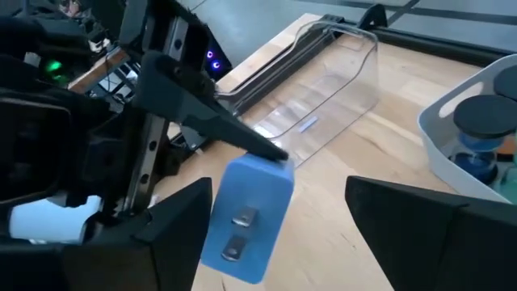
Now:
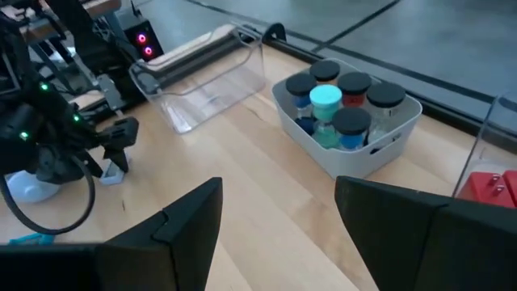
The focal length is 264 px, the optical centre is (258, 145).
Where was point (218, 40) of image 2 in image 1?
[300, 43]
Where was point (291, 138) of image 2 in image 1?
[448, 187]
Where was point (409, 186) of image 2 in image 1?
out of view
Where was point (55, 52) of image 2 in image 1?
[131, 71]
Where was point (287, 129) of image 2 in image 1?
[440, 174]
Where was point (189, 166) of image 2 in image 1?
[298, 230]
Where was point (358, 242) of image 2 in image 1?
on the gripper
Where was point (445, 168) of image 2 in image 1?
out of view
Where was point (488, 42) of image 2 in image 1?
out of view
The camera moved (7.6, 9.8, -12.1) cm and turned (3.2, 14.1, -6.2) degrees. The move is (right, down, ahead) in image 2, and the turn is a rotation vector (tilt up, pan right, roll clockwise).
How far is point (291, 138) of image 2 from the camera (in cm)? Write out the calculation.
In image 1: (448, 187)
Lens distortion: small
With the camera's turn undone = (448, 187) rotated by (-3.2, -14.1, 6.2) degrees = (359, 211)
Parallax in y = 211 - 138 = 73 px
Pixels from centre = 211 - 145 = 66 px
Depth = (focal length · move down - pixels from centre · move ahead) / parallax = (264 · 9.8 - 66 · (-12.1)) / 73 = (2587.2 - (-798.6)) / 73 = 3385.8 / 73 = 46.4 cm
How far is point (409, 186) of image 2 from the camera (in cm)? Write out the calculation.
In image 1: out of view, so can't triangulate
Estimated depth ≈ 35.6 cm
